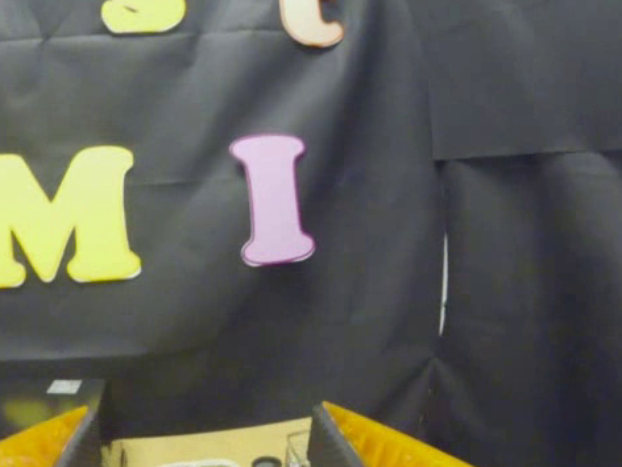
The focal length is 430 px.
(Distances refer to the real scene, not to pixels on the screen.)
The spot at pixel column 103, row 161 and the spot at pixel column 540, row 350 sit about 1.014m from each other.
From the look of it, the spot at pixel column 442, row 78 is 0.978m from the camera.
Depth-wise, of the spot at pixel column 0, row 393 and the spot at pixel column 103, row 161, the nearer is the spot at pixel column 0, row 393.
The straight-line distance between the spot at pixel column 0, row 393 and the spot at pixel column 442, row 78 is 1.214m.
In this image, the depth of the spot at pixel column 115, row 71 is roughly 0.777m.
Measured from the camera, the spot at pixel column 540, row 350 is 0.767m away.
The estimated distance from the spot at pixel column 479, row 236 to the spot at pixel column 357, row 108 is 0.438m.
